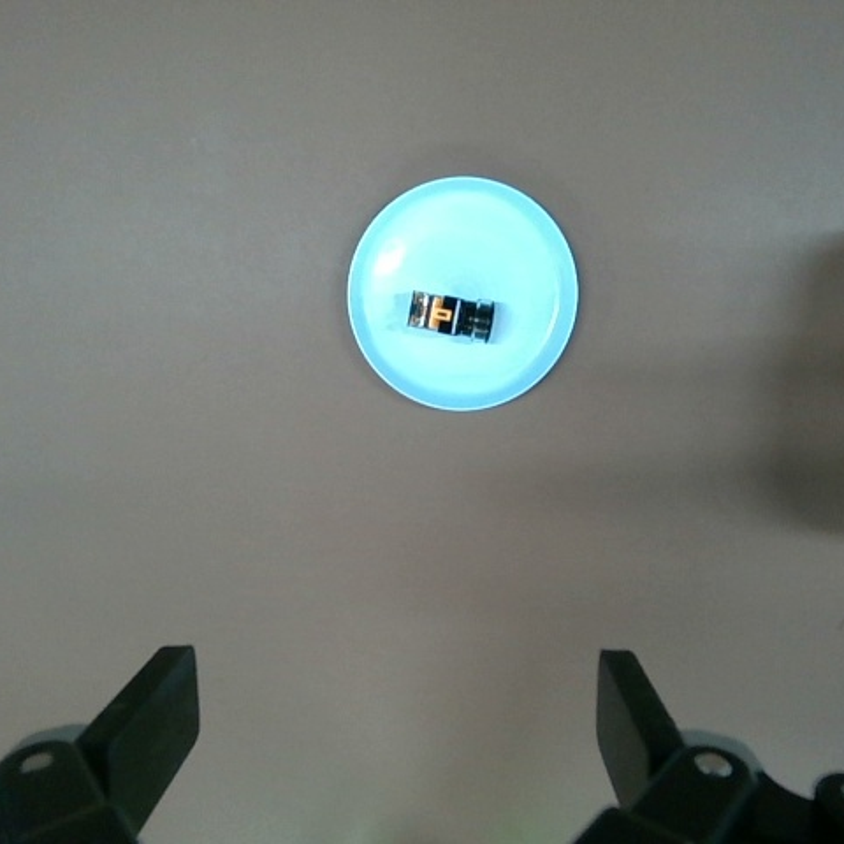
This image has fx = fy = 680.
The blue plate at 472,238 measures 18.5 centimetres across.
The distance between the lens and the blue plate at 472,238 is 55.4 centimetres.
